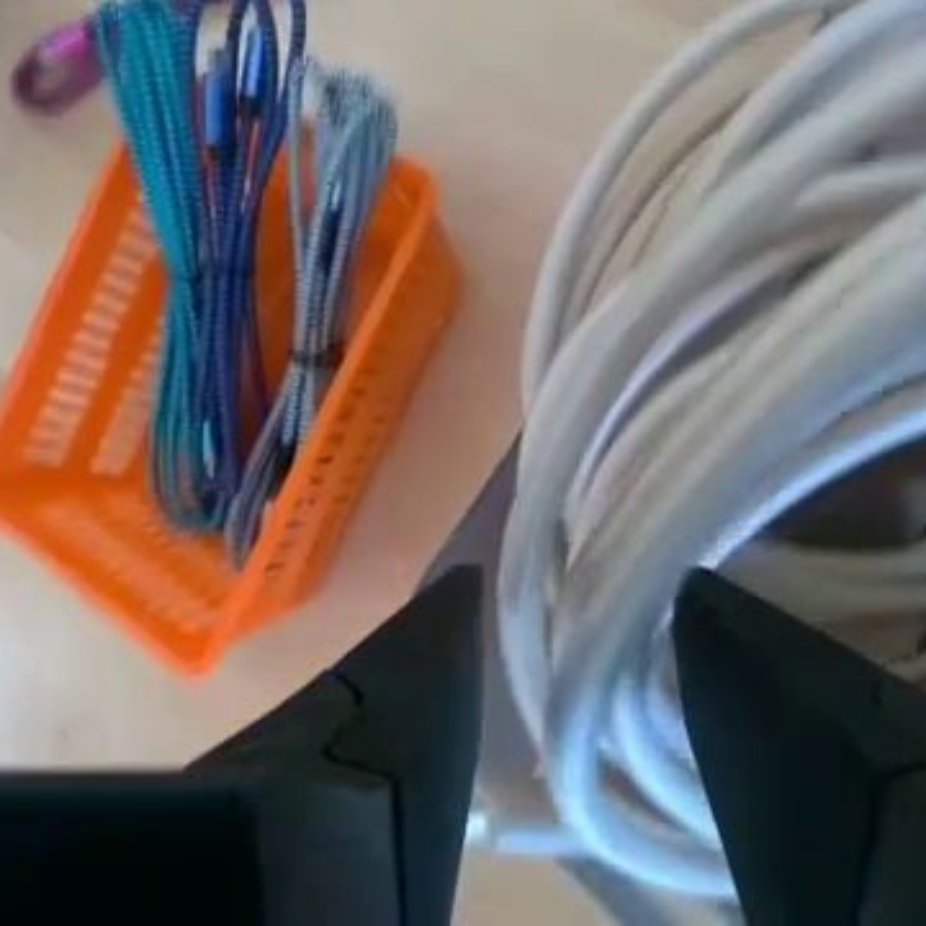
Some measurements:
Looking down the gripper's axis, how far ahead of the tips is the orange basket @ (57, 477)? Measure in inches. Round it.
About 6 inches.
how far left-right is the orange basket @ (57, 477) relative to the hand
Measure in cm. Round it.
Left by 16 centimetres.
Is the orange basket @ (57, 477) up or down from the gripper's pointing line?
Down.
